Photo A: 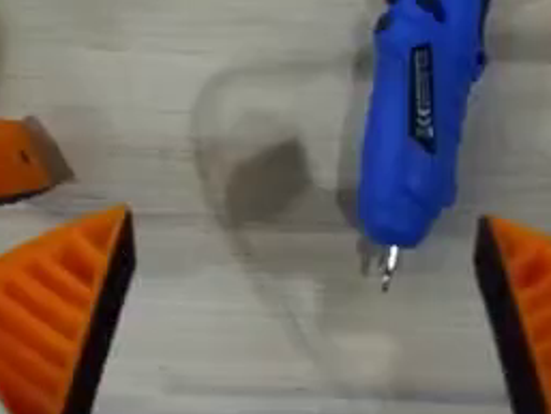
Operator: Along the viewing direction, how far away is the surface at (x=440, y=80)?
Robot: 36.3 centimeters
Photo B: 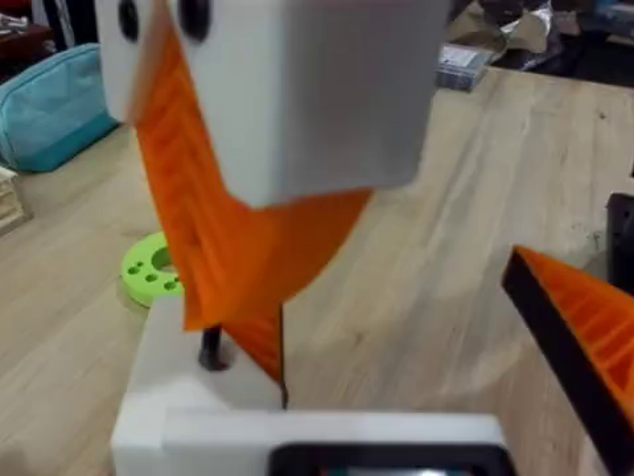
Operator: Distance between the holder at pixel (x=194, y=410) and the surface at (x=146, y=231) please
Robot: 39.9 centimeters
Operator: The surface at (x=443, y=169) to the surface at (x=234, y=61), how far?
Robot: 54.6 centimeters
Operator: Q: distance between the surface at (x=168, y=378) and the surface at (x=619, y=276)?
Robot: 43.2 centimeters
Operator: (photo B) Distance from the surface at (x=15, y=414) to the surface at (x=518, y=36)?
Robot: 148.9 centimeters
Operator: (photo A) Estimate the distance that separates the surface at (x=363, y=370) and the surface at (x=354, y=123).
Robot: 13.1 centimeters
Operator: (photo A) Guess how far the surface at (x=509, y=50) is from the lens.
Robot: 40.0 centimeters
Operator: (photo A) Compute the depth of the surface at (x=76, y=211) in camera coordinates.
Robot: 41.9 centimeters
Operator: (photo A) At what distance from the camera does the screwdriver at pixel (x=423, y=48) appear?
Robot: 36.1 centimeters
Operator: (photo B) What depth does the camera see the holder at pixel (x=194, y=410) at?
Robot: 9.8 centimeters
